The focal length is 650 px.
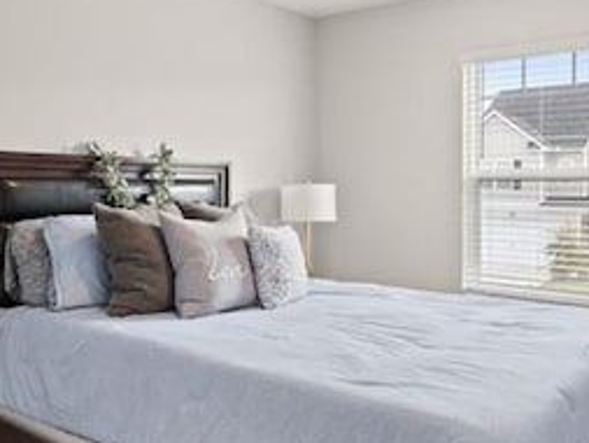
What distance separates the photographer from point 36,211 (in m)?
2.83

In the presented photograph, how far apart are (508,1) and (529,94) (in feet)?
1.91

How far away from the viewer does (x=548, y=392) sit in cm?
180

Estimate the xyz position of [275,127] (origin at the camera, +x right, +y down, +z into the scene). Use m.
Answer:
(-0.14, -0.66, 4.50)

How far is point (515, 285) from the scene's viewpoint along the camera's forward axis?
13.7 ft

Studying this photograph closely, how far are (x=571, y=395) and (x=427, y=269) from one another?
8.46 ft

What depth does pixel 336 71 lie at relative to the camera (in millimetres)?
4752

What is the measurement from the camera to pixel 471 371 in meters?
1.93

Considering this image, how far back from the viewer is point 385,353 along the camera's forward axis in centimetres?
215

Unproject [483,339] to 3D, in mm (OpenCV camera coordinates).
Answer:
(621, 384, 2337)

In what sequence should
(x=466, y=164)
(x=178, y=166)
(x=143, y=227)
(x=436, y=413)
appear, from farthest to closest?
1. (x=466, y=164)
2. (x=178, y=166)
3. (x=143, y=227)
4. (x=436, y=413)

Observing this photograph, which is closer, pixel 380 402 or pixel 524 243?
pixel 380 402

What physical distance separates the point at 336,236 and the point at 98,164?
215 cm

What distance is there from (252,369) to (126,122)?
1.91m

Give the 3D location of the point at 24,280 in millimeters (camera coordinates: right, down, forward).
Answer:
(-1119, 240, 2617)

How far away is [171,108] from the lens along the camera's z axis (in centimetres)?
364

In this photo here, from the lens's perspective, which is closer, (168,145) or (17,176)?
(17,176)

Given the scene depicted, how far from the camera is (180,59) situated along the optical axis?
3.69 metres

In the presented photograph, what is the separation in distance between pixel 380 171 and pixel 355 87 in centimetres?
63

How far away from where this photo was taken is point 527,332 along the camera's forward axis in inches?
96.2

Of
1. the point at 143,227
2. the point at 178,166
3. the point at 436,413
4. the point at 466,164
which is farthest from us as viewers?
the point at 466,164

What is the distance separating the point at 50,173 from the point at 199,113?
1.17 metres

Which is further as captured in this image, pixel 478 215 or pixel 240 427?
pixel 478 215
